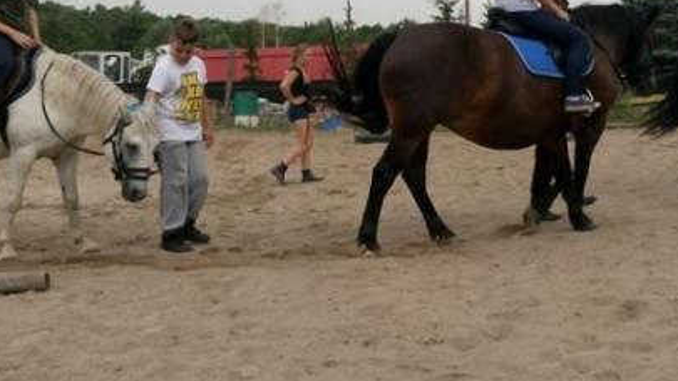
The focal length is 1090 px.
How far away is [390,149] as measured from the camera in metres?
8.23

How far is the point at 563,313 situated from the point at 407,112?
8.26ft

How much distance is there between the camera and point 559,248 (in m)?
8.17

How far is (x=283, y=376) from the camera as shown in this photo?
5.12m

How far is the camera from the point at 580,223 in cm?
894

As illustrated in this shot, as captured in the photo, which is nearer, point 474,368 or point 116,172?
point 474,368

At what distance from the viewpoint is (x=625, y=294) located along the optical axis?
630 cm

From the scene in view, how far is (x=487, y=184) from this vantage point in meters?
12.8

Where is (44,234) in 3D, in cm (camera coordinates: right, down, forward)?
(-270, 40, 1045)

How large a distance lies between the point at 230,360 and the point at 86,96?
12.5 ft

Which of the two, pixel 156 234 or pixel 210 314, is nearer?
pixel 210 314

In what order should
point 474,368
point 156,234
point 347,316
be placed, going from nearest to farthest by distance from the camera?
point 474,368 < point 347,316 < point 156,234

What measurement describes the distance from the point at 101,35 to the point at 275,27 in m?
31.0

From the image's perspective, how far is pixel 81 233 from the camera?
9074mm

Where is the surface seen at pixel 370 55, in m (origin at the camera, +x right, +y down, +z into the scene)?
(0.24, -1.03, 8.34)

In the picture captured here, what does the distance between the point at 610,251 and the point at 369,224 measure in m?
1.80

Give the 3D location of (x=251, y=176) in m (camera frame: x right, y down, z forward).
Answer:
(-1.19, -0.20, 15.27)

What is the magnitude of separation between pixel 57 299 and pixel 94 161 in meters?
12.3

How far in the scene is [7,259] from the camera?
867 centimetres

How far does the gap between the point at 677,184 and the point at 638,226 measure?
3020 millimetres

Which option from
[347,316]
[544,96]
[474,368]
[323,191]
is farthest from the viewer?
[323,191]

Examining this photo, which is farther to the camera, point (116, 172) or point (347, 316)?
point (116, 172)

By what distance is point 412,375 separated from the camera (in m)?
5.03
